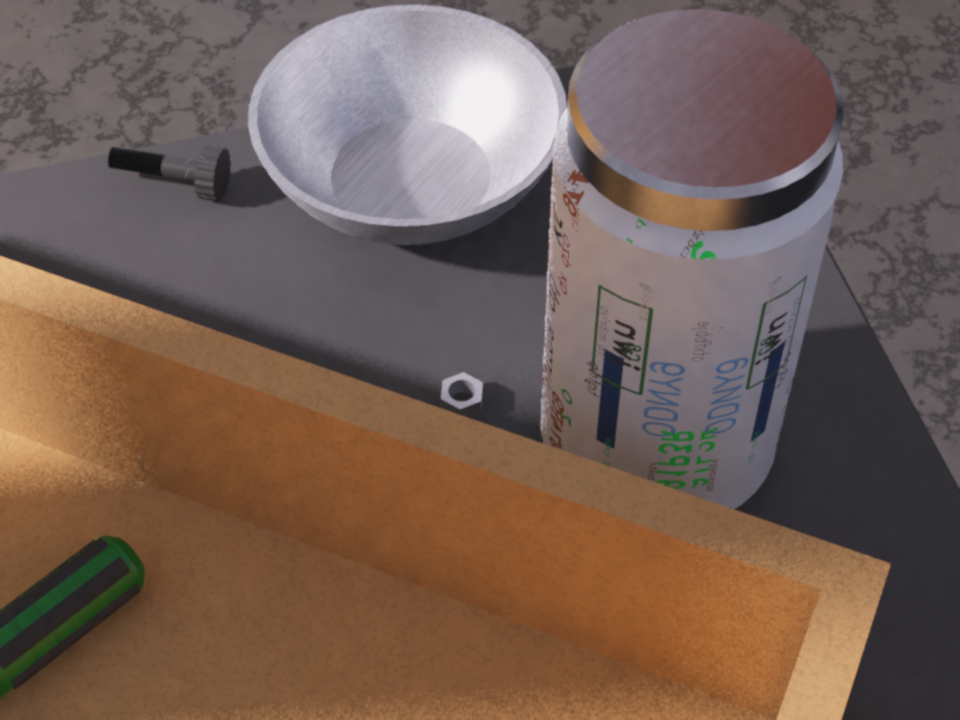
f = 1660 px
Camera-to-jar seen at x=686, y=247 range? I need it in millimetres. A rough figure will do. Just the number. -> 405
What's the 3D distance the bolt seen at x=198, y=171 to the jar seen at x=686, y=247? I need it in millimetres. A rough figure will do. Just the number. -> 231
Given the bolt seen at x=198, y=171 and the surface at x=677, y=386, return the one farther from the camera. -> bolt seen at x=198, y=171
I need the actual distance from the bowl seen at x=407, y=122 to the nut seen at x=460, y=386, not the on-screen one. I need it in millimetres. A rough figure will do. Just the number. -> 123
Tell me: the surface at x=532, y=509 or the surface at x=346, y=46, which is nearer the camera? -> surface at x=532, y=509
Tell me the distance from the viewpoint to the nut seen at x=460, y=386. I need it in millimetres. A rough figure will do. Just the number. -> 536
